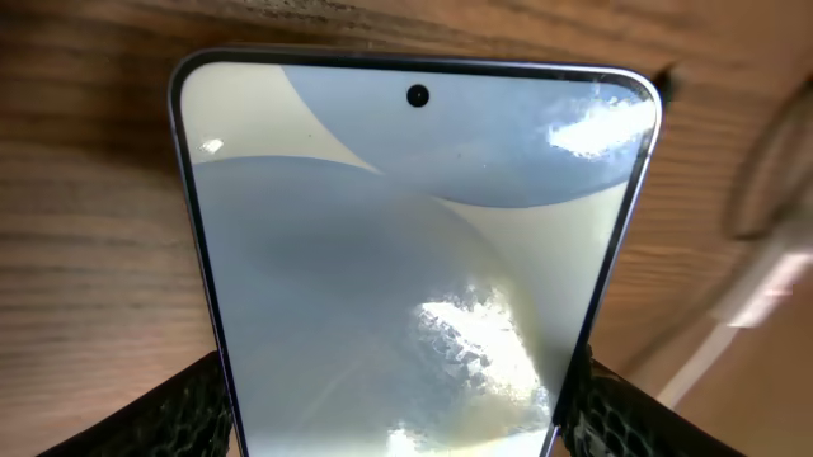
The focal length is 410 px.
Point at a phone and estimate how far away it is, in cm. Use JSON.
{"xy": [413, 184], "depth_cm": 6.6}
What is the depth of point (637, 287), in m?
0.336
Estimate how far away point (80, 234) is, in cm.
10.5
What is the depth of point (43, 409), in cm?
12.5
